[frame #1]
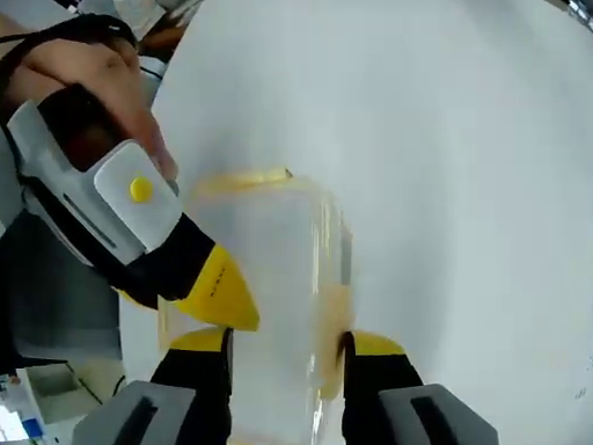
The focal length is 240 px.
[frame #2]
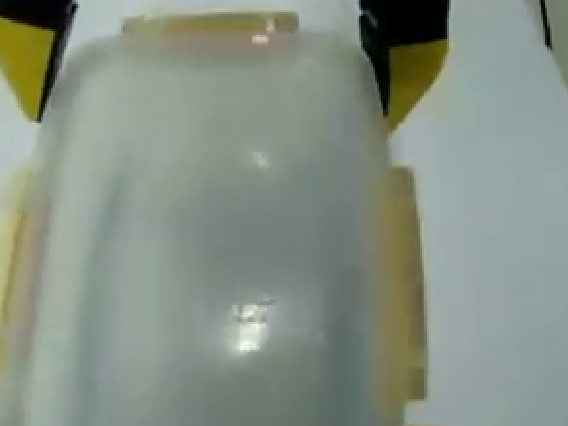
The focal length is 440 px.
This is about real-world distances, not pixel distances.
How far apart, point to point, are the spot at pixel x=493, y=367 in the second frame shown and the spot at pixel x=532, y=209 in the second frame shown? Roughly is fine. ~8 centimeters
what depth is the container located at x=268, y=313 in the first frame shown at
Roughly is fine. The camera is 19 centimeters from the container located at x=268, y=313 in the first frame shown.
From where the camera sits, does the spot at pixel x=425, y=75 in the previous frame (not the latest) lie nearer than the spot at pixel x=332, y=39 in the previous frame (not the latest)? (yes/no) yes
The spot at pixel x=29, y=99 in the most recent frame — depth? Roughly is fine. 11 centimeters.
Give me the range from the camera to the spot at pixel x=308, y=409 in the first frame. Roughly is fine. 17 centimeters from the camera.
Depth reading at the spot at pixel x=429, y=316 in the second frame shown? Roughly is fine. About 18 centimeters from the camera.
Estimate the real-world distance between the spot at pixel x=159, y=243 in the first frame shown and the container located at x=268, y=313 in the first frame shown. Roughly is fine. The distance is about 14 centimeters.
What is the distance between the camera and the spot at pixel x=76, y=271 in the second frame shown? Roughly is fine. Maybe 13 centimeters.
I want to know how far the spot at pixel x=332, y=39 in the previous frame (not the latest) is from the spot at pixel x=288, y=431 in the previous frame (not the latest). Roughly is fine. Roughly 41 centimeters in a straight line.
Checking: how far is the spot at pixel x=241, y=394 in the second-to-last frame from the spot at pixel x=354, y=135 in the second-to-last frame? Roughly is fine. The distance is about 26 centimeters.
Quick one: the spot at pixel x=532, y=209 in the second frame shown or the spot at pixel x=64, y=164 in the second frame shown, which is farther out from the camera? Probably the spot at pixel x=532, y=209 in the second frame shown.
